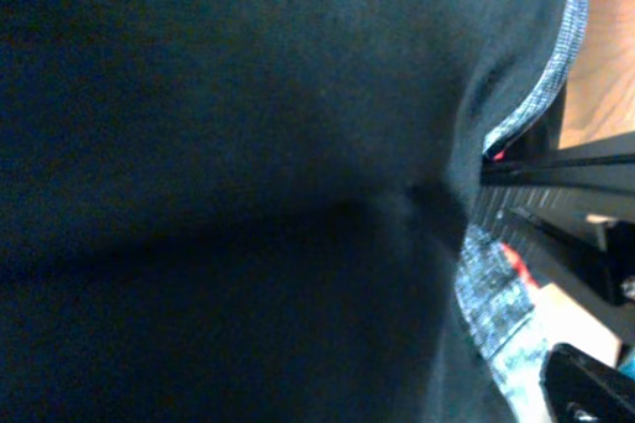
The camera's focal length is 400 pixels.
What's the left-right separation from the fingertips to the dark fabric located at (231, 142)? I need it in mm.
Best guess: 26 millimetres to the left.
The dark fabric located at (231, 142): does the gripper go up or down in its camera picture to point straight at it?
Needs to go up.
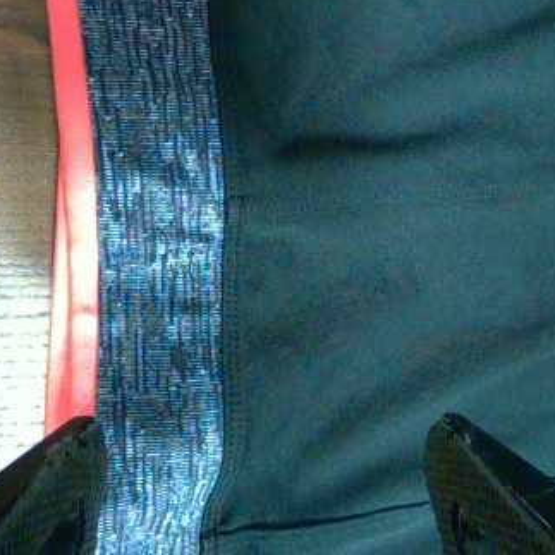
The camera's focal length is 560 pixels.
What's the left-right separation from the fingertips to the dark fabric located at (518, 107)? I need it in mm.
Best guess: 91 millimetres to the right.
The dark fabric located at (518, 107): does the gripper go up or down in its camera picture to point straight at it?
Needs to go up.
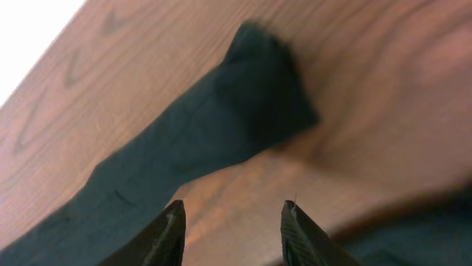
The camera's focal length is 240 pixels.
What's the left-right separation from the fingertips to the dark fabric located at (243, 110)? I need it in mm.
Best guess: 7 millimetres to the right.
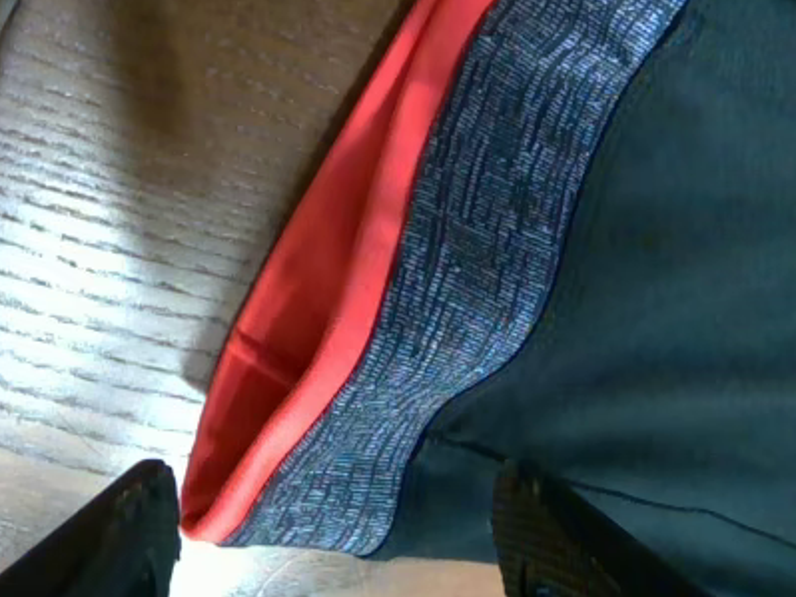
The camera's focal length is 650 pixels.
What's the left-right separation from the fingertips to the dark fabric located at (579, 18)? I need it in mm.
Best guess: 51 millimetres to the right.
